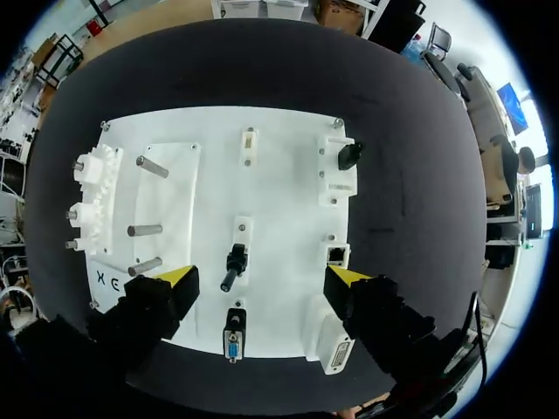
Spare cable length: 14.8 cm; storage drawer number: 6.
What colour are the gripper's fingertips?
The fingertips are yellow and black.
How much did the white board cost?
The photo can't show what the board cost.
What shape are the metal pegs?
Cylindrical
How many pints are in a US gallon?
8 pints
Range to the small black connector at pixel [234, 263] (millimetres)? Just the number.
116
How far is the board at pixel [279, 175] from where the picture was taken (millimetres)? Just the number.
159
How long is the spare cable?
14.8 cm
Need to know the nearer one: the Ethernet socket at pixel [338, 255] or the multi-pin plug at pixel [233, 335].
multi-pin plug
